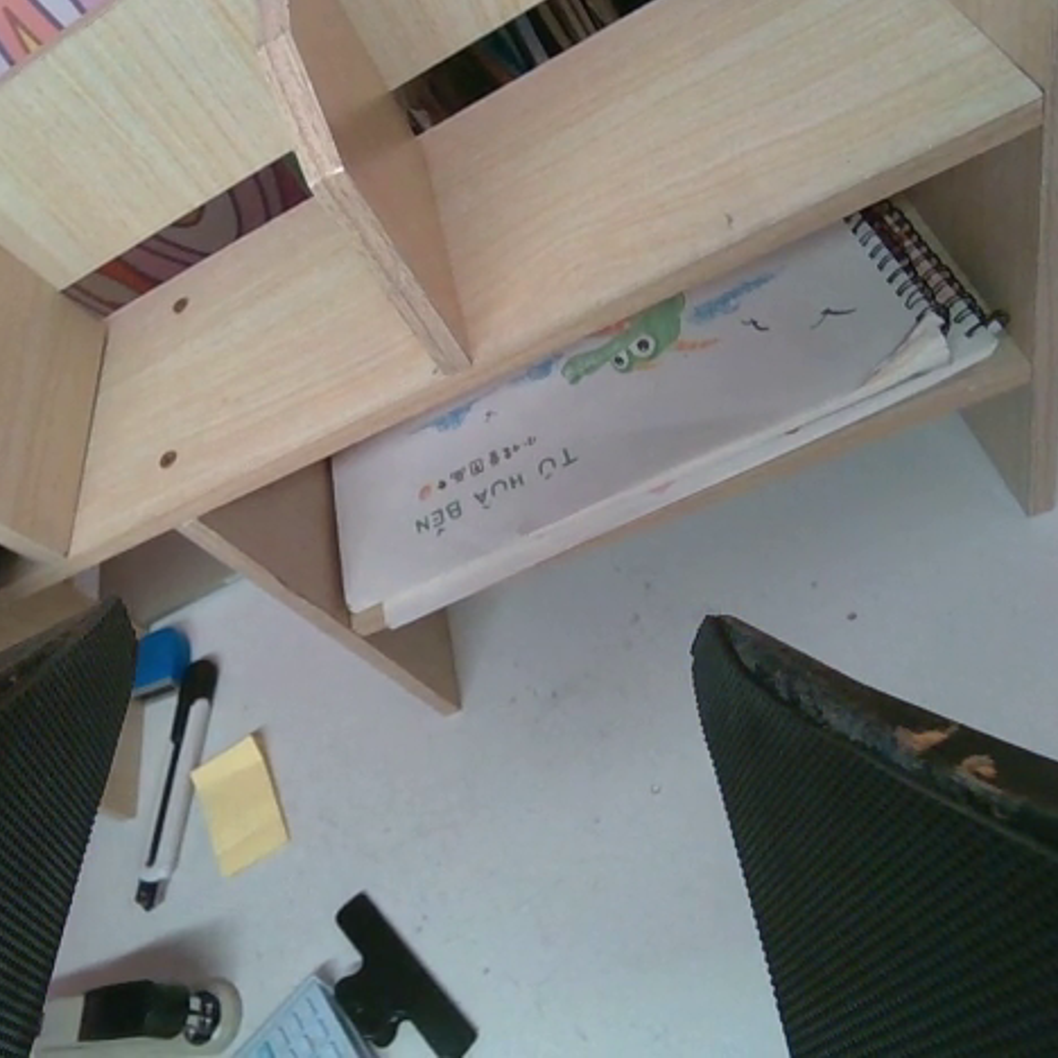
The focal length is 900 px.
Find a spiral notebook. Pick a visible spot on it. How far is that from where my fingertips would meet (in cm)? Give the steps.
Where the fingertips would meet: pixel (413, 629), depth ~ 14.9 cm
Spiral notebook: pixel (749, 367), depth ~ 38.2 cm
Ahead = object depth - fingertip depth = 38.2 - 14.9 = 23.3 cm
Right of the fingertips ~ 14.1 cm
Down from the fingertips ~ -8.5 cm
Distance = sqrt(ahead**2 + right**2 + down**2) = sqrt(23.3**2 + 14.1**2 + (-8.5)**2) = 28.5 cm
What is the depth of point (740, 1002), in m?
0.39
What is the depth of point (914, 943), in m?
0.08
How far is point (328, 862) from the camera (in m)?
0.53
